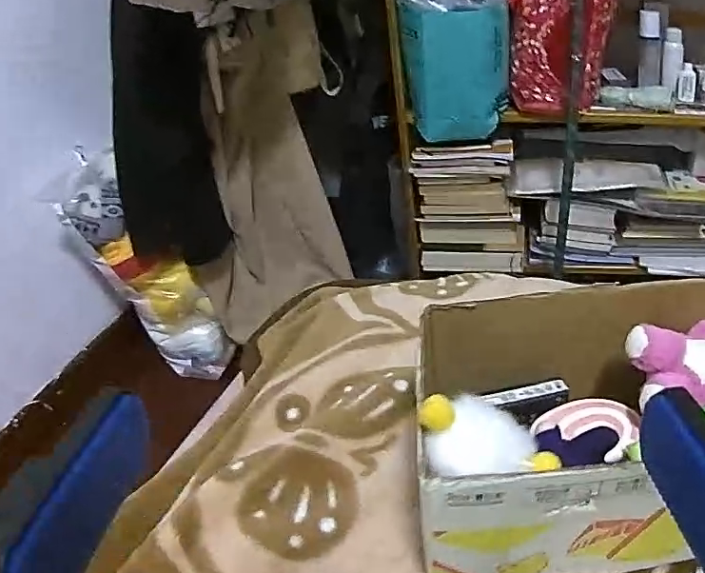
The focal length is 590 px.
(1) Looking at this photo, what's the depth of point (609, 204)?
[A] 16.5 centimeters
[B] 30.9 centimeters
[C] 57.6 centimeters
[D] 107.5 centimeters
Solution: D
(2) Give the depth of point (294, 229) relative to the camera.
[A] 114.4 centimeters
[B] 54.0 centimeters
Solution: A
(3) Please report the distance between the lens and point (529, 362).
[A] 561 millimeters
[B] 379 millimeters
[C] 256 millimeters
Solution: B
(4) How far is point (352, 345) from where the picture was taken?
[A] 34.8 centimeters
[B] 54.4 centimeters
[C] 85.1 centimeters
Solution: B
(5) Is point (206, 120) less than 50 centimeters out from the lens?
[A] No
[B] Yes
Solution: A
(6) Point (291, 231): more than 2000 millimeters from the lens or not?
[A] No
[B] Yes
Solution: A
